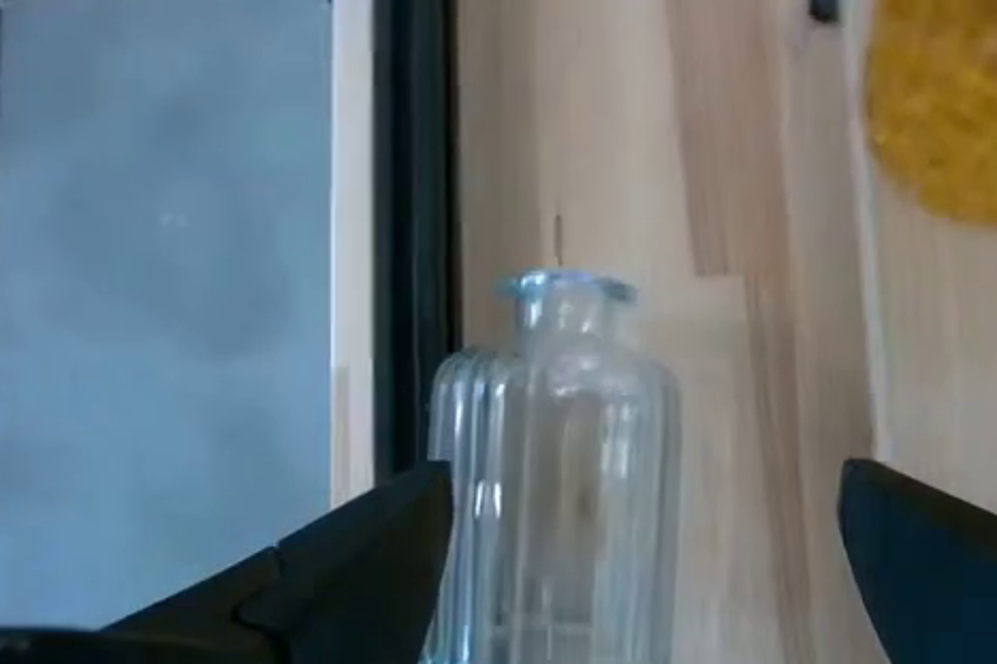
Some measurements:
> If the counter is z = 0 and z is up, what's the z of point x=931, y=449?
3.1 centimeters
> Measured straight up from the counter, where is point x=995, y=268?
3.4 centimeters
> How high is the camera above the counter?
19.1 centimeters
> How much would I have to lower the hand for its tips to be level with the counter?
8.1 centimeters
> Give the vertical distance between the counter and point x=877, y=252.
3.0 centimeters
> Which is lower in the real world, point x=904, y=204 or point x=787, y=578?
Point x=787, y=578
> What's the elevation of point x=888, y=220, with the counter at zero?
3.1 centimeters
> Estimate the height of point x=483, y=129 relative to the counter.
0.0 centimeters
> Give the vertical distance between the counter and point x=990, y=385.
3.3 centimeters
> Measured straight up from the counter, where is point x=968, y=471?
3.1 centimeters
